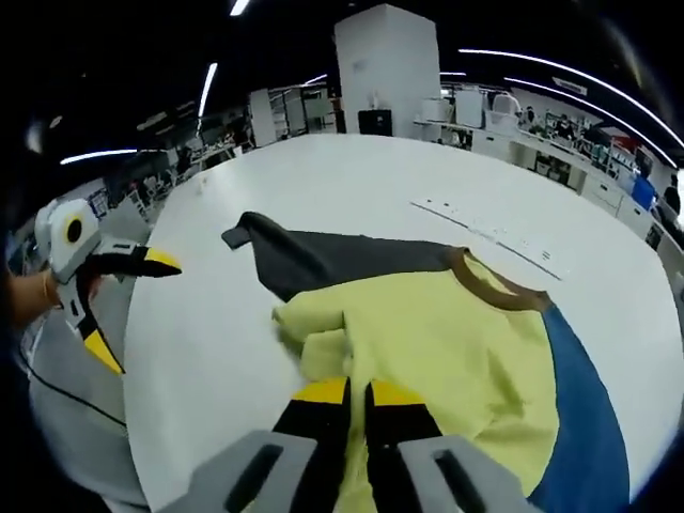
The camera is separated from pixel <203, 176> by 739 mm.
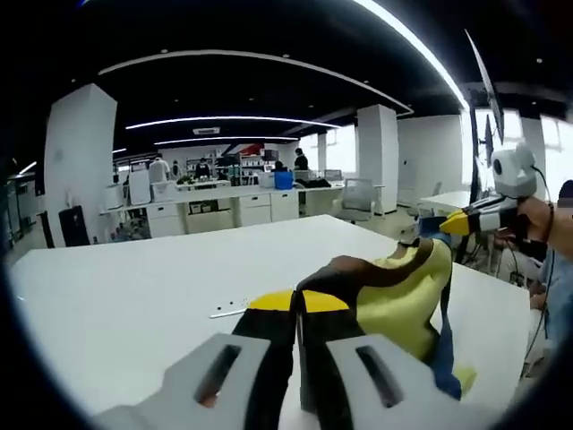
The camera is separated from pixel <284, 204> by 2496 mm.
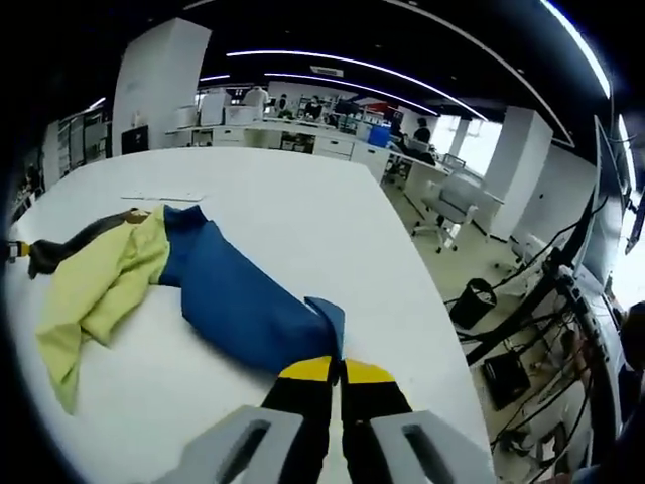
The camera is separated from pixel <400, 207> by 2818 mm.
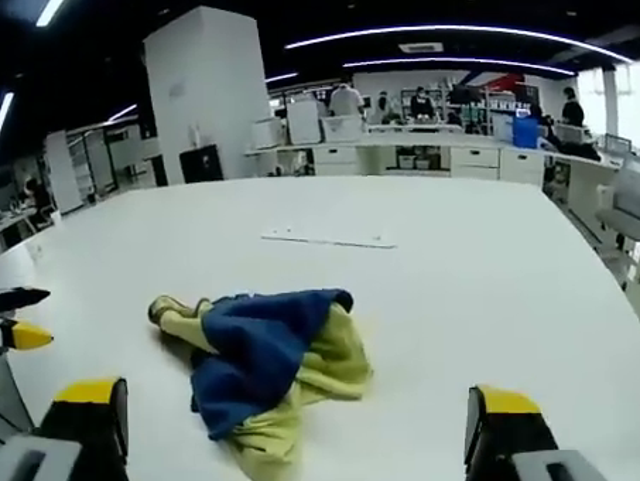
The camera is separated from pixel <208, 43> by 2440 mm.
